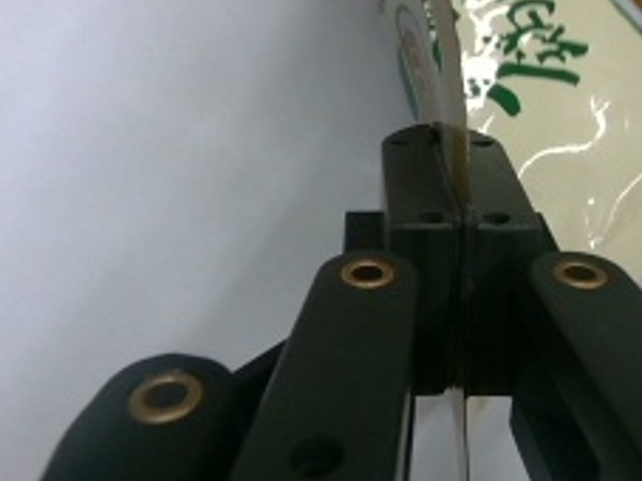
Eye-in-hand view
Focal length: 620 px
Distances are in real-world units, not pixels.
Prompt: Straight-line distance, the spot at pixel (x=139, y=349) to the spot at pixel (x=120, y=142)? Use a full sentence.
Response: In the real scene, the spot at pixel (x=139, y=349) and the spot at pixel (x=120, y=142) are separated by 4 cm, point to point.

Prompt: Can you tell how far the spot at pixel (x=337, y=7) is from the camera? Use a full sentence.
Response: The camera sees the spot at pixel (x=337, y=7) at a depth of 14 cm.

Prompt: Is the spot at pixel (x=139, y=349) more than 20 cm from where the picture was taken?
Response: no

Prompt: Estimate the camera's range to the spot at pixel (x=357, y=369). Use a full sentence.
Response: The spot at pixel (x=357, y=369) lies at roughly 6 cm from the camera.

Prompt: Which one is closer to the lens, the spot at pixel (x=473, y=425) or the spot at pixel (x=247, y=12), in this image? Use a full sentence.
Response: Between the spot at pixel (x=473, y=425) and the spot at pixel (x=247, y=12), the one closer to the camera is the spot at pixel (x=473, y=425).

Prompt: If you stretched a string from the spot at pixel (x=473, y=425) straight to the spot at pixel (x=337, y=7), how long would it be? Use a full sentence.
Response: In the real scene, the spot at pixel (x=473, y=425) and the spot at pixel (x=337, y=7) are separated by 10 cm, point to point.

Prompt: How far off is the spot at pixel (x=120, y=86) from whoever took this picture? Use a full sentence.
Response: The camera is separated from the spot at pixel (x=120, y=86) by 13 cm.

